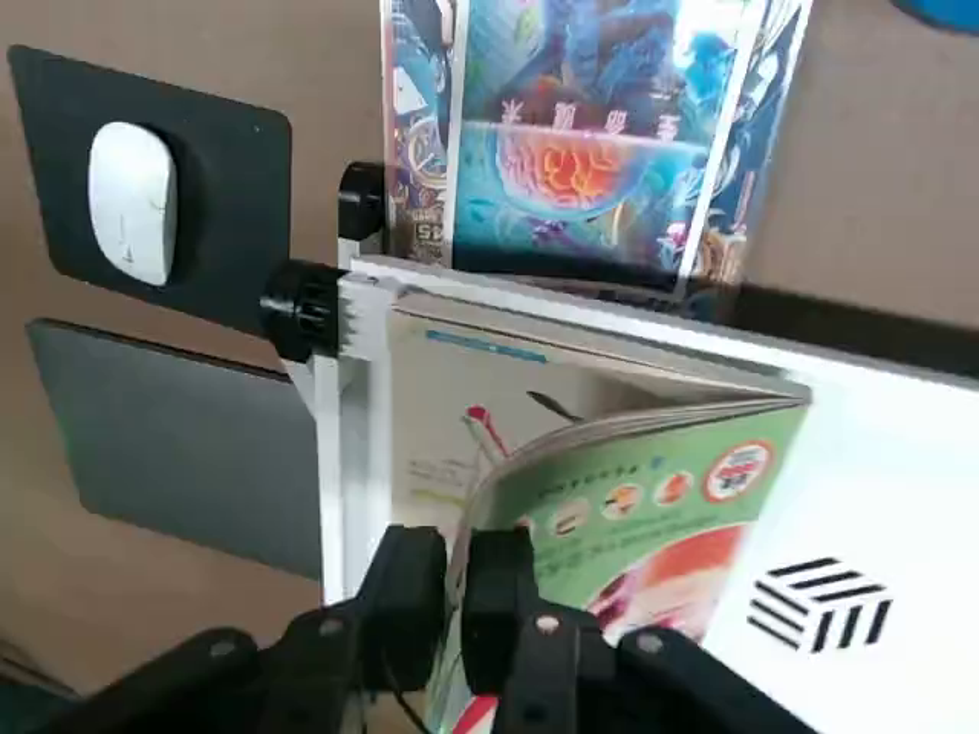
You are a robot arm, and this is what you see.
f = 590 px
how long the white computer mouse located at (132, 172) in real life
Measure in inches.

around 4.1 inches

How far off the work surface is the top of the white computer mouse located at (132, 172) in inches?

around 1.0 inches

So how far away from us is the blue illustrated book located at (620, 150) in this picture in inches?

around 12.0 inches

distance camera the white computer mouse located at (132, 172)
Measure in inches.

around 15.1 inches

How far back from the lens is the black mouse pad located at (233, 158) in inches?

around 15.1 inches

